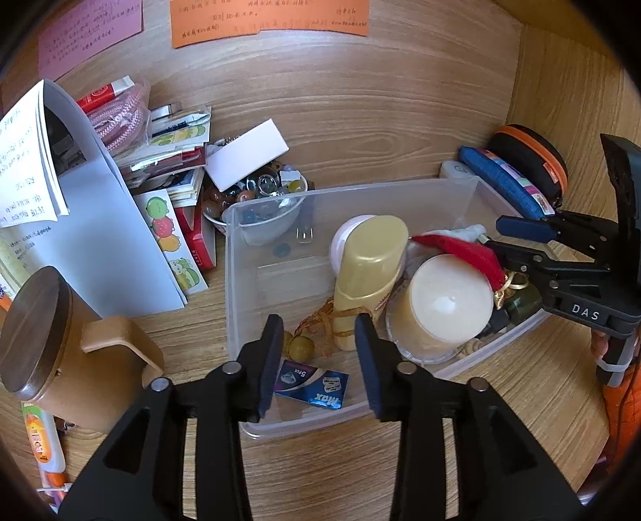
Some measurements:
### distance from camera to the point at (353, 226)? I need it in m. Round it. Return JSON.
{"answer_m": 0.18}

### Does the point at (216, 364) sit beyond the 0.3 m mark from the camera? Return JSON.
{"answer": false}

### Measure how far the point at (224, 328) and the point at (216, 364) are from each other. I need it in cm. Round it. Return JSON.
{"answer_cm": 3}

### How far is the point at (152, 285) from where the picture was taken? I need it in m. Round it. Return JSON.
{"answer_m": 0.18}

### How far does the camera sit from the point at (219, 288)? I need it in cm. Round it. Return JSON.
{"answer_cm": 22}

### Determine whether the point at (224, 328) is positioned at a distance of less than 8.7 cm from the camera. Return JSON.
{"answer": false}

